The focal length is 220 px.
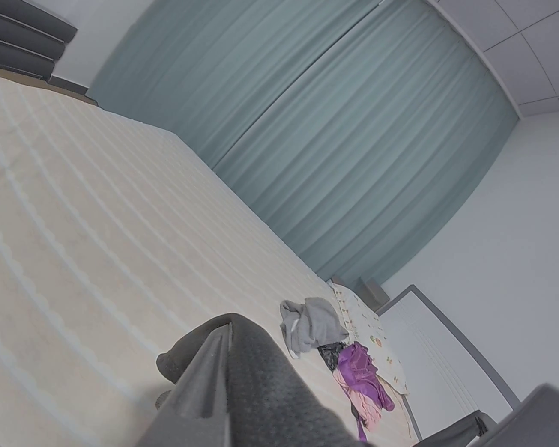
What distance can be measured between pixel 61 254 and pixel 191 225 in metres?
0.400

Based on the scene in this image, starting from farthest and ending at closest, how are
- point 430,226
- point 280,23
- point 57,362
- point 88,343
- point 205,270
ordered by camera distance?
point 430,226
point 280,23
point 205,270
point 88,343
point 57,362

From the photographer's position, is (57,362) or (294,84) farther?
(294,84)

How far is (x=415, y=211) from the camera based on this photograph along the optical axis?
1731mm

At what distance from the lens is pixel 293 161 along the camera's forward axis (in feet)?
5.388

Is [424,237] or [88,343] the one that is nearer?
[88,343]

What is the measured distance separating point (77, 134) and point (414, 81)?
216.4 cm

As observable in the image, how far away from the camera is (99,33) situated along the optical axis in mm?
1153

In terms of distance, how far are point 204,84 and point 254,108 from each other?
1.515 feet

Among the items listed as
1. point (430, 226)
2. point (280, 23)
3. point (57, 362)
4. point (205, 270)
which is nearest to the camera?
point (57, 362)

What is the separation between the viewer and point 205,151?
1626 millimetres

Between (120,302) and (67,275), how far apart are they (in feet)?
0.287

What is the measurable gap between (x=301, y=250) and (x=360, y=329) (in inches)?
33.99

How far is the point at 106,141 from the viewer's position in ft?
1.762

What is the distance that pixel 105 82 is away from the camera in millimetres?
1489

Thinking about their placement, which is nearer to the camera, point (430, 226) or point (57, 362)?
point (57, 362)

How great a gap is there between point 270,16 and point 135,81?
129.4cm

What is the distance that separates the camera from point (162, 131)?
1137mm

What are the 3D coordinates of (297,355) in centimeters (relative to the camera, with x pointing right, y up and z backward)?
(5.7, -34.6, -54.1)

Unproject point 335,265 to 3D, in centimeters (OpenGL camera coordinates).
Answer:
(47.3, -34.6, -185.0)

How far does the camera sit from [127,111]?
1553mm

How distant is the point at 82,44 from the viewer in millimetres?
1101

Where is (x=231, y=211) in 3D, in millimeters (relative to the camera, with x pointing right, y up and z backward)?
(-229, 58, -1035)
